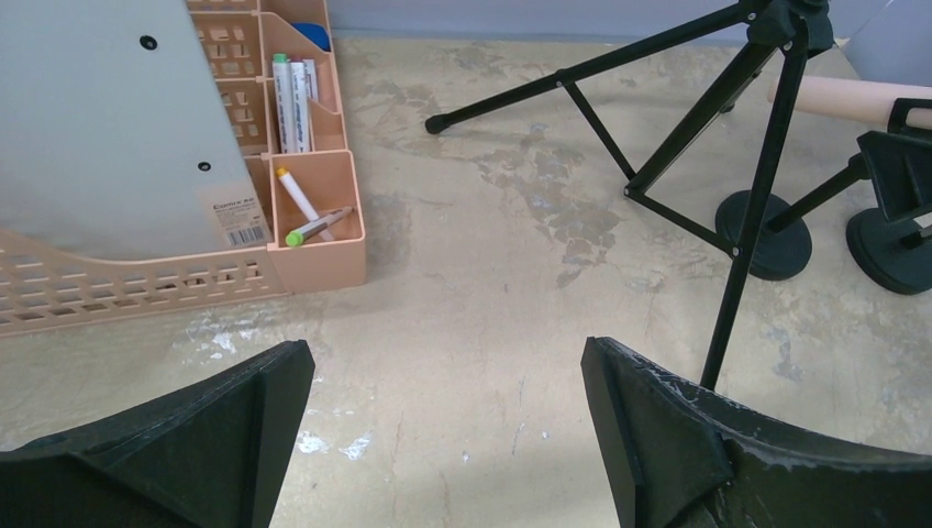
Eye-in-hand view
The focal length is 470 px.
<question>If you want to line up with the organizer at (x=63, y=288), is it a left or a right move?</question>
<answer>It's left for the organizer at (x=63, y=288).</answer>
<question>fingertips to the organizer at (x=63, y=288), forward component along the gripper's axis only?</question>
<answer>4.9 inches ahead.</answer>
